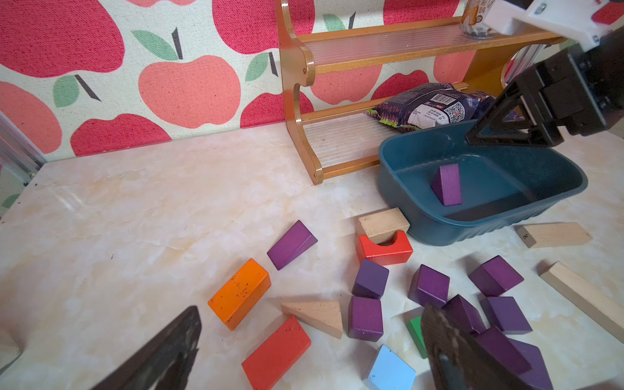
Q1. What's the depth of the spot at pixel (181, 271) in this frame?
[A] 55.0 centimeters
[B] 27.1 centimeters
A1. B

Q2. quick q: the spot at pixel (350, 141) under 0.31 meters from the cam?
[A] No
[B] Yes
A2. A

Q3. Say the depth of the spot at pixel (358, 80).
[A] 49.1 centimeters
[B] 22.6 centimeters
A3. A

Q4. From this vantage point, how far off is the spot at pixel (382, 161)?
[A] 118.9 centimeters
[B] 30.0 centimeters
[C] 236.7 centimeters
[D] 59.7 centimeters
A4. B

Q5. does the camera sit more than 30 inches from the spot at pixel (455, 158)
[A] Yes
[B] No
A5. B

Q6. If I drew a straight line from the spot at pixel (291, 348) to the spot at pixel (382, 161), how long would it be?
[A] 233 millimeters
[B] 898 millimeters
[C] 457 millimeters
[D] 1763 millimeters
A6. A

